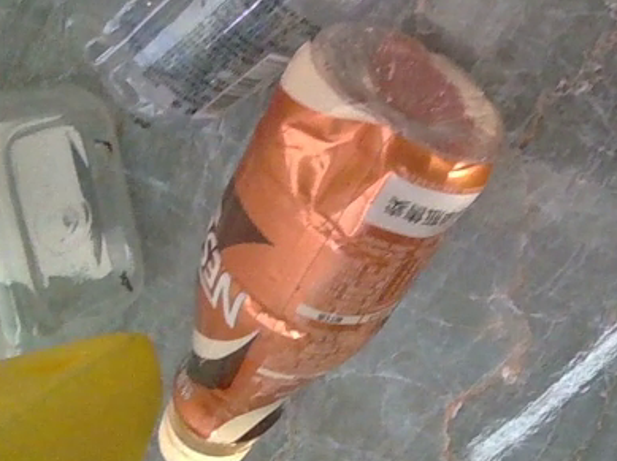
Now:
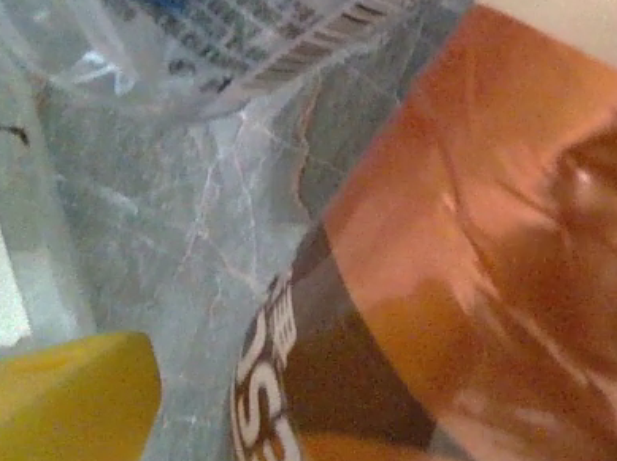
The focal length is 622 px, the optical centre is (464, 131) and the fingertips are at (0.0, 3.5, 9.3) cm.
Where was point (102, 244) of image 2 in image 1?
[148, 211]
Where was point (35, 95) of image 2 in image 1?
[116, 125]
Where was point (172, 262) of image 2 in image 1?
[185, 219]
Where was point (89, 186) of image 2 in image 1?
[142, 177]
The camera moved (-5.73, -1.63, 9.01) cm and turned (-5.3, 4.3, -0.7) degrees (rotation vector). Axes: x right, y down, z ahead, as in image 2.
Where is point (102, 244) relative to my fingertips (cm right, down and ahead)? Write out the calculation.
Match in image 1: (148, 211)
Lens distortion: small
With the camera's turn undone = (148, 211) rotated by (5.3, -4.3, 0.7) degrees = (89, 151)
Disparity in y = 151 - 244 = -93 px
Pixels from centre = 151 - 131 = 20 px
Depth = (focal length * move down - pixels from centre * move ahead) / disparity = (622 * (-1.63) - 20 * 9.01) / (-93) = (-1013.86 - 180.2) / (-93) = -1194.06 / (-93) = 12.8 cm
Right of the camera = (x - centre x) * depth / focal length = (102 - 464) * 12.8 / 622 = -7.4 cm
Down from the camera = (y - centre y) * depth / focal length = (244 - 131) * 12.8 / 622 = 2.3 cm
From the fingertips = (right, down, depth) - fingertips = (-7.4, 2.3, 12.8) - (0.0, 3.5, 9.3) = (-7.4, -1.2, 3.5) cm
Between the fingers? no
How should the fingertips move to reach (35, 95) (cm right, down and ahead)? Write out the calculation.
Match in image 1: (116, 125)
Lens distortion: small
With the camera's turn undone = (116, 125) rotated by (5.3, -4.3, 0.7) degrees = (50, 61)
Disparity in y = 61 - 95 = -34 px
Pixels from centre = 61 - 131 = -70 px
Depth = (focal length * move down - pixels from centre * move ahead) / disparity = (622 * (-1.63) - (-70) * 9.01) / (-34) = (-1013.86 - (-630.7)) / (-34) = -383.16 / (-34) = 11.3 cm
Right of the camera ≈ -7.9 cm
Down from the camera ≈ -0.6 cm
From the fingertips = (right, down, depth) - fingertips = (-7.9, -0.6, 11.3) - (0.0, 3.5, 9.3) = (-7.9, -4.1, 2.0) cm
Between the fingers? no
